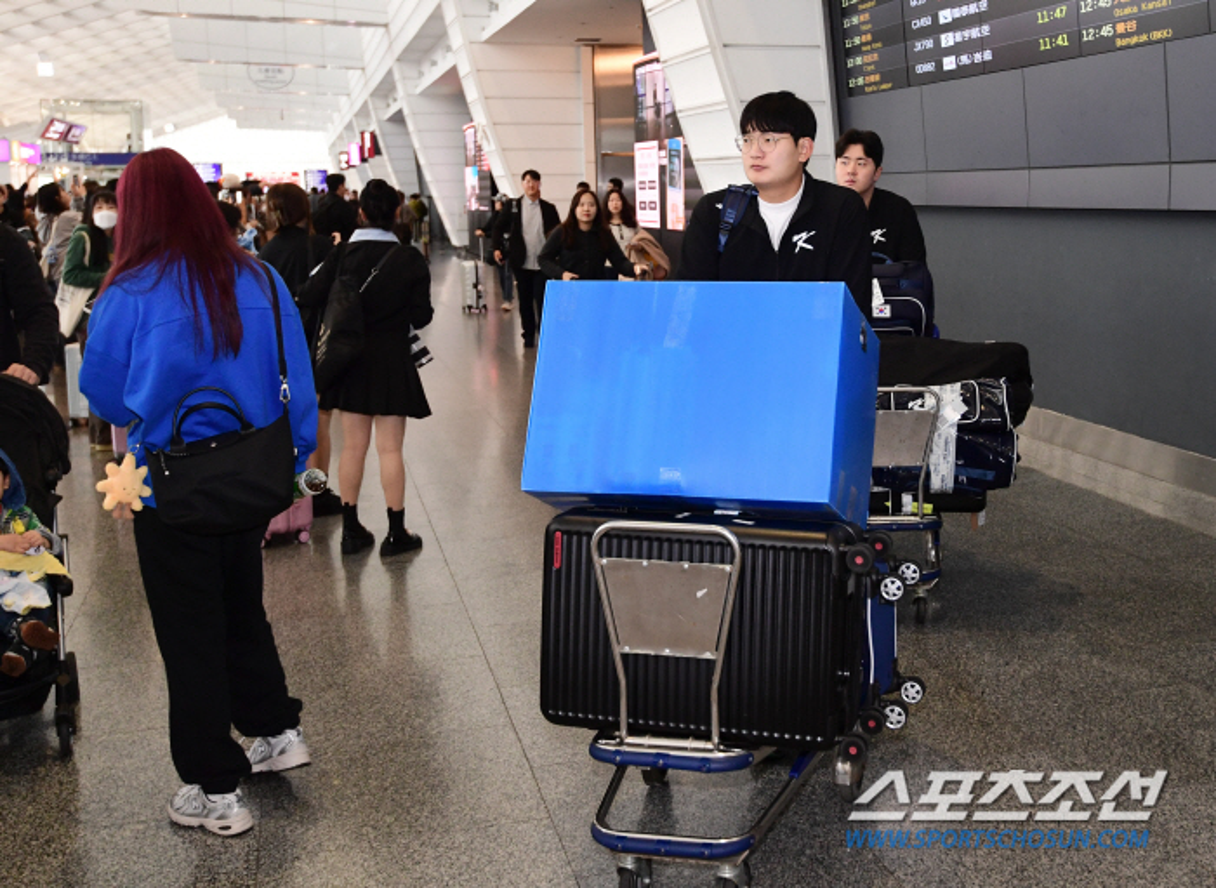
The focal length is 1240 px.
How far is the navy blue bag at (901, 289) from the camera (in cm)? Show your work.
Edge pixels: (914, 260), (914, 335)
Real span ≈ 30.8 cm
Span in the image = 335 - 260 = 75 px
Distance from the camera = focal length * real span / span in the image = 1240 * 30.8 / 75 = 509.2 cm
